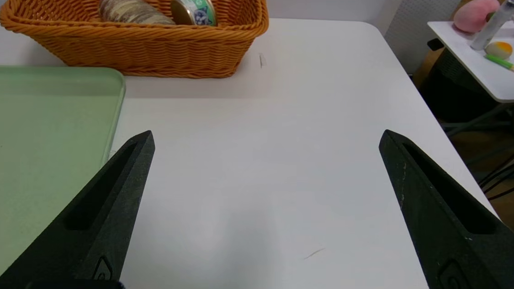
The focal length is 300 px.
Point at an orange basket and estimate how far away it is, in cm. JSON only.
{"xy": [50, 13], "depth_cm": 38.3}
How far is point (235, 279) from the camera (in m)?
0.247
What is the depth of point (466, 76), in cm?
136.0
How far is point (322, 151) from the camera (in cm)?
34.3
